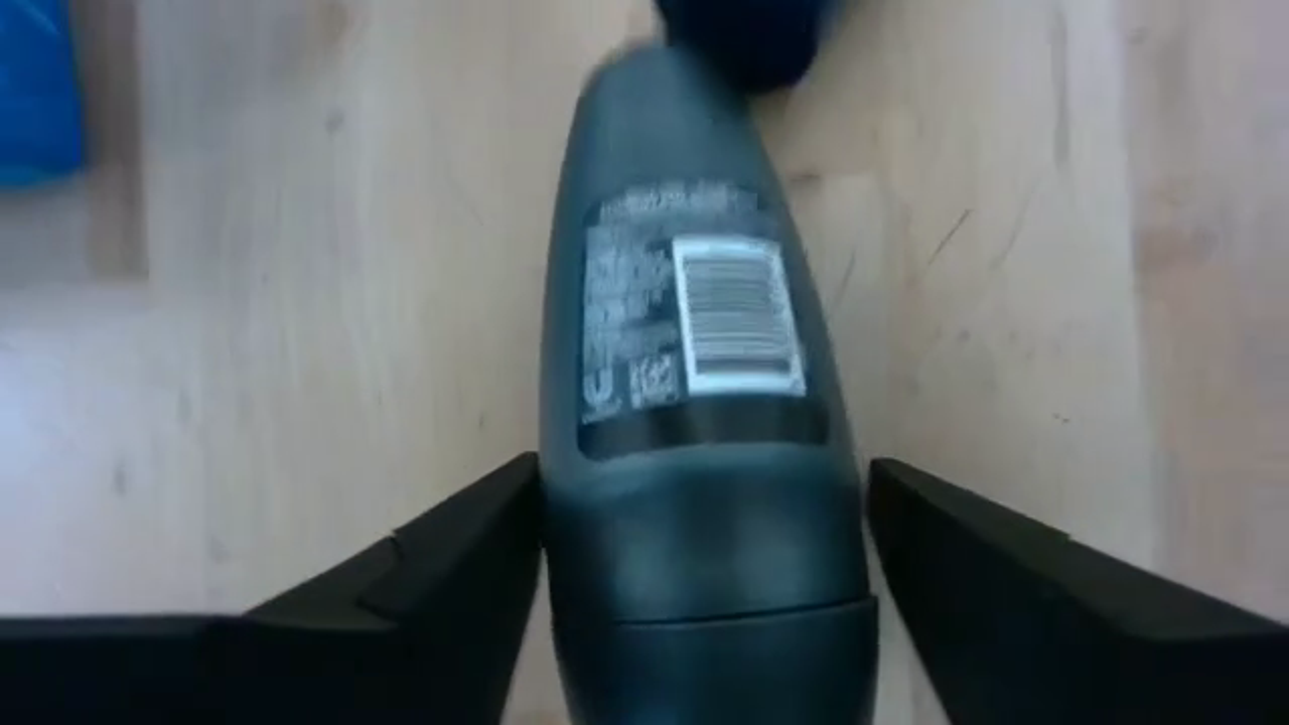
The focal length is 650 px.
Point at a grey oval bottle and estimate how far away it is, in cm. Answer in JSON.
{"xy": [693, 383], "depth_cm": 7.4}
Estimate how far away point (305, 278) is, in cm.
10.8
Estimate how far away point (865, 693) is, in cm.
7.5
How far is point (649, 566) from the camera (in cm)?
7.1
